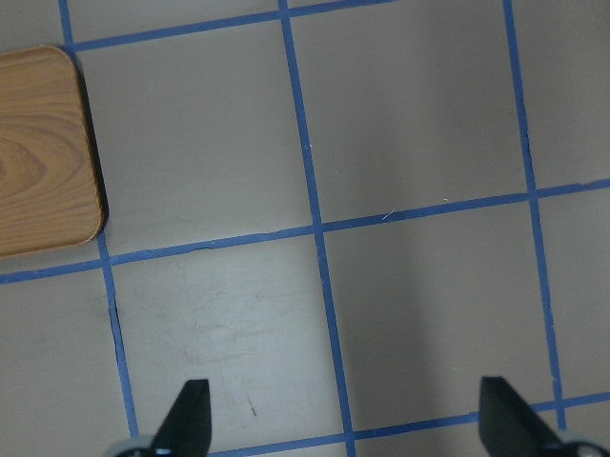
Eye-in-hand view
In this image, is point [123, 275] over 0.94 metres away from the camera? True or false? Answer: False.
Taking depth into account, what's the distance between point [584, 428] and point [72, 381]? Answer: 0.583 metres.
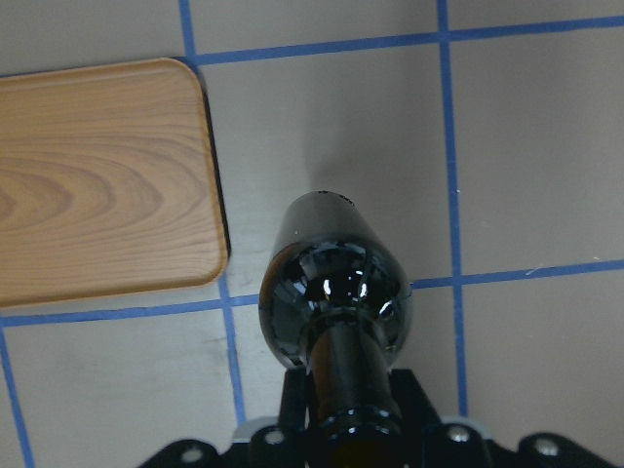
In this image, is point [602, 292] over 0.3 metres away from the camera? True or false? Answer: True.
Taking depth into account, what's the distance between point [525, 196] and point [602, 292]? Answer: 0.134 metres.
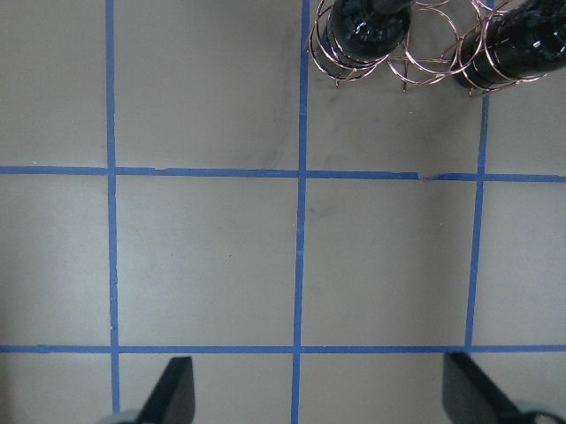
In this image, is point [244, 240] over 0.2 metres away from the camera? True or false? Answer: True.
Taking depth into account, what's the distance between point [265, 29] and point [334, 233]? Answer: 0.274 metres.
